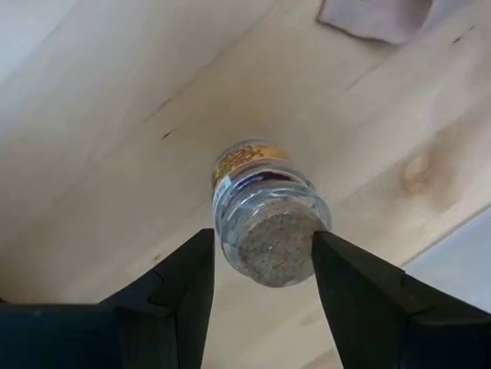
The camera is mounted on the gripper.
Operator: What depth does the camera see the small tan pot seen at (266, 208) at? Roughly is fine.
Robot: Approximately 0.10 metres.
